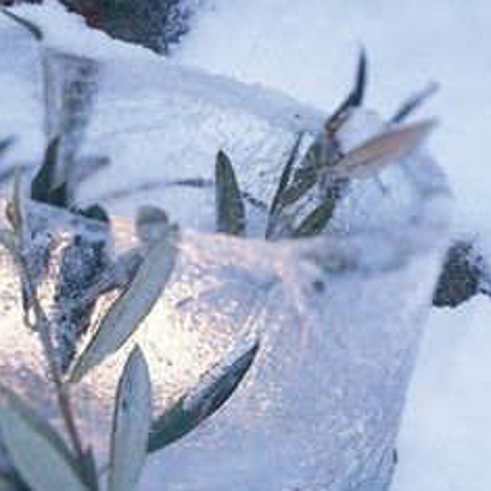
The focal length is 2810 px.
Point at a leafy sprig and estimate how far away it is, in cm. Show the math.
Pixel: (322, 168)
Edges: (218, 230), (435, 88)
Size in the image = √((435 - 218)² + (230 - 88)²) = 259 px
Actual size ≈ 7.2 cm
Depth = focal length · actual size / size in the image = 2810 · 7.2 / 259 = 78.1 cm
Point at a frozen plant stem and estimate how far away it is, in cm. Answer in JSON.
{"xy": [88, 471], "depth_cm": 68.4}
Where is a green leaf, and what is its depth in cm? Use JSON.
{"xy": [128, 433], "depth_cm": 70.5}
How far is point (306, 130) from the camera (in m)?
0.794
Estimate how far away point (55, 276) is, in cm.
76.6
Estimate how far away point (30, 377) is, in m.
0.770
